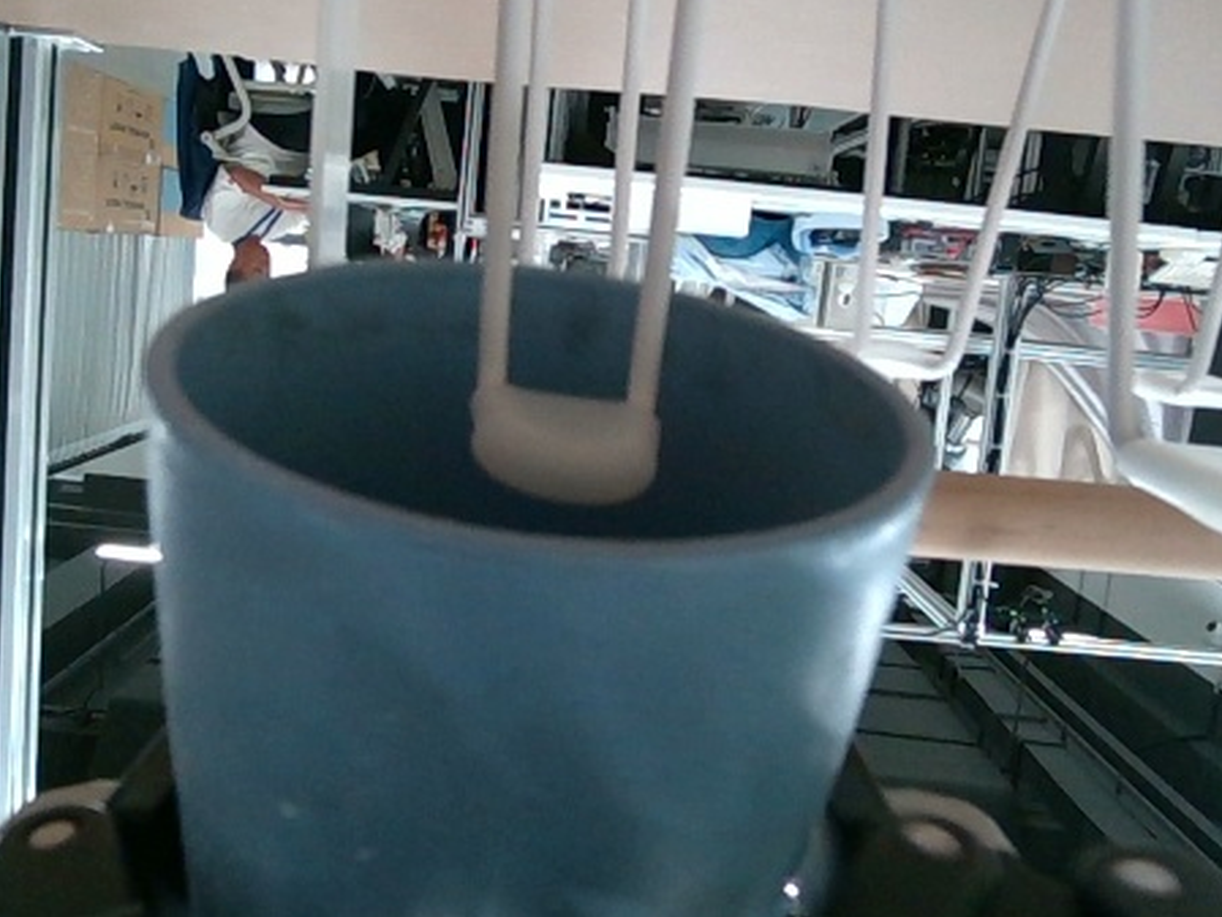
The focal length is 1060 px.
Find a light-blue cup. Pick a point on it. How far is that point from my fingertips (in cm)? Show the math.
Where the fingertips would meet: pixel (516, 750), depth ~ 16.4 cm
Light-blue cup: pixel (504, 741), depth ~ 8.0 cm
Ahead = object depth - fingertip depth = 8.0 - 16.4 = -8.4 cm
Right of the fingertips ~ 0.4 cm
Down from the fingertips ~ -3.3 cm
Distance = sqrt(ahead**2 + right**2 + down**2) = sqrt((-8.4)**2 + 0.4**2 + (-3.3)**2) = 9.0 cm
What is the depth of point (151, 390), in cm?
8.8
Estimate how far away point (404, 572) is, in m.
0.08
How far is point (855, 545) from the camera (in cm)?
8.5
